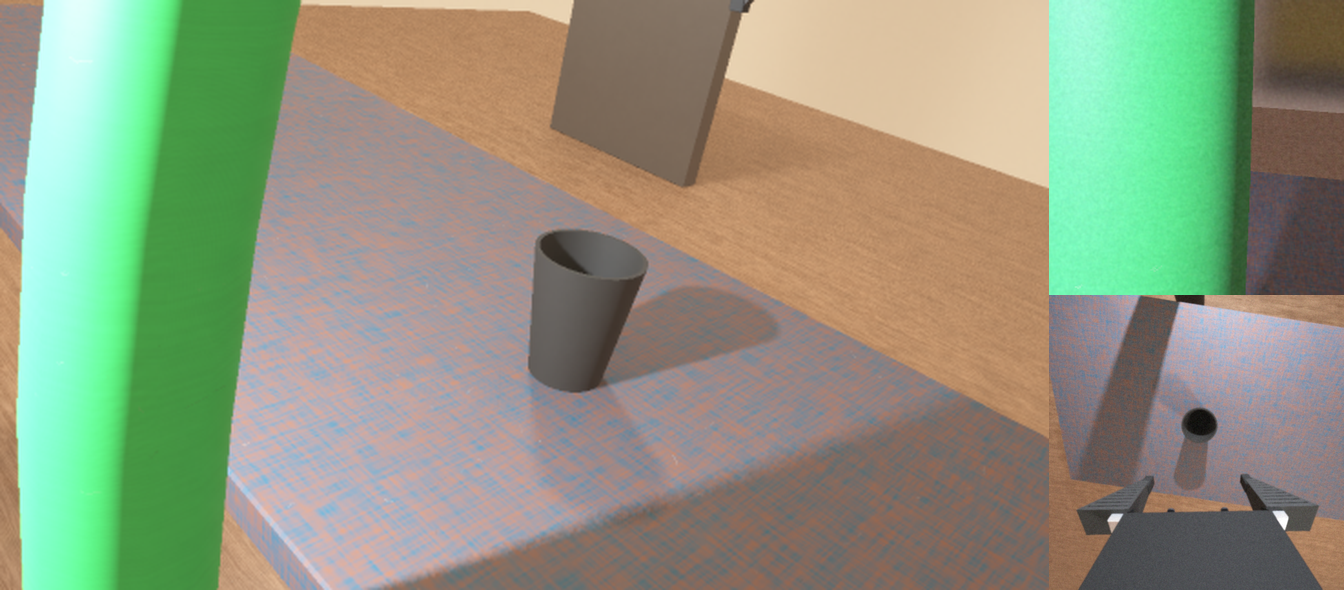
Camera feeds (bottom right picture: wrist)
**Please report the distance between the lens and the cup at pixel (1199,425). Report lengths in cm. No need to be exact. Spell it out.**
Thirty-eight centimetres.

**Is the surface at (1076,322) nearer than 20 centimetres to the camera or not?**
No.

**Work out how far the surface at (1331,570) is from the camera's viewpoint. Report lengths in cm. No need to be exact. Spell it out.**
One hundred fifty-seven centimetres.

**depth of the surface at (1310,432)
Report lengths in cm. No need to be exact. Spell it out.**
Thirty-eight centimetres.

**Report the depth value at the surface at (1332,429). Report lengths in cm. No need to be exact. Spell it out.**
Thirty-seven centimetres.

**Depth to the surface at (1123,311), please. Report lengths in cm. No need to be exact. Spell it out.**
Thirty-one centimetres.

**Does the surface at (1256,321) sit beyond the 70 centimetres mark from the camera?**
No.

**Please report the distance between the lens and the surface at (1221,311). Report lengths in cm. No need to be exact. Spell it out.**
Thirty centimetres.

